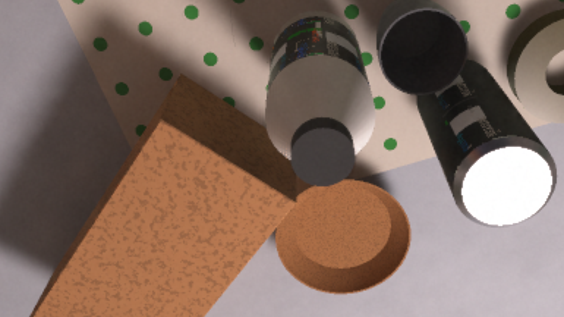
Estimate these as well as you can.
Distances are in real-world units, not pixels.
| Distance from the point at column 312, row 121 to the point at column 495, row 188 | 4.1 in |
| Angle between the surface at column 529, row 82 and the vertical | 90 deg |
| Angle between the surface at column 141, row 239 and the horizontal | 0 deg |
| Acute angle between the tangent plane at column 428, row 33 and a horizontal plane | 1 deg |
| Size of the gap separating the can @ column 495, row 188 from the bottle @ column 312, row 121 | 1.7 in |
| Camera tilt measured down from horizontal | 64 deg |
